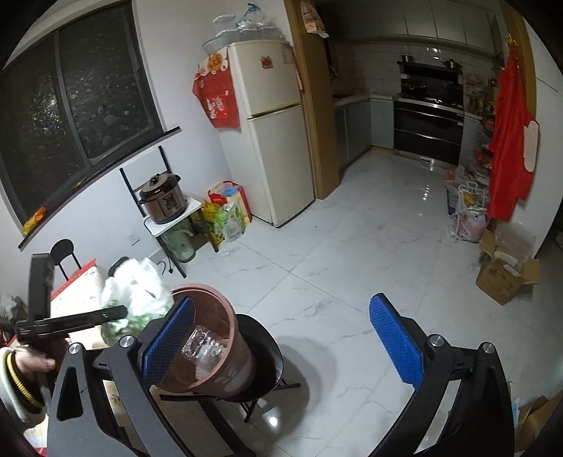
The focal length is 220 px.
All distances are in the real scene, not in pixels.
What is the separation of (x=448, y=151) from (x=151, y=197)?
9.731ft

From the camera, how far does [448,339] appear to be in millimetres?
766

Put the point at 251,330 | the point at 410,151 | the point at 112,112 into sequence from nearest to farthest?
the point at 251,330
the point at 112,112
the point at 410,151

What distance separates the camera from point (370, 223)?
5.100 ft

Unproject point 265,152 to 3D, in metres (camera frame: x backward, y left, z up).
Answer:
(-1.312, 0.093, 0.523)

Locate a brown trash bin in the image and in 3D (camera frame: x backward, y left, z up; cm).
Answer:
(214, 341), at (-47.6, 16.2, -26.7)

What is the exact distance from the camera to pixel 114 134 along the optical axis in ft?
3.727

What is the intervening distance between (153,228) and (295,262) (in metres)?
0.969

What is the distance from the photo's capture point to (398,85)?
2072 mm

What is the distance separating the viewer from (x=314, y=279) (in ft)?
4.165

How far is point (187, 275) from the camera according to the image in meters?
1.476

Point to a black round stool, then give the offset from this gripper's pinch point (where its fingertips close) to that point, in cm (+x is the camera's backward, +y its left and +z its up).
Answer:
[267,355], offset (-44.5, 3.9, -32.7)

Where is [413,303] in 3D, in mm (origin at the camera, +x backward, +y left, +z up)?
(-989, -740, -388)

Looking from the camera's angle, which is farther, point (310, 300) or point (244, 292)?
point (244, 292)

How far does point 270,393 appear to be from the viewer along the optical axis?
2.606 feet

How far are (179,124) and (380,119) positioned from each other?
7.529ft

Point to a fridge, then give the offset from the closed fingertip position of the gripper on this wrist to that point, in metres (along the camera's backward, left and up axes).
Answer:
(271, 140), offset (-1.172, 0.058, 0.638)

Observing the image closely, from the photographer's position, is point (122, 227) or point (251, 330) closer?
point (251, 330)

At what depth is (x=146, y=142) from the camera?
50.26 inches

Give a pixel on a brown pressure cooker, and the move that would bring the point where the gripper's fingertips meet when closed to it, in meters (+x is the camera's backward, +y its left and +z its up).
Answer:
(163, 198), offset (-1.017, 0.695, 0.248)

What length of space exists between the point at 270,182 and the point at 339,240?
62.0 cm
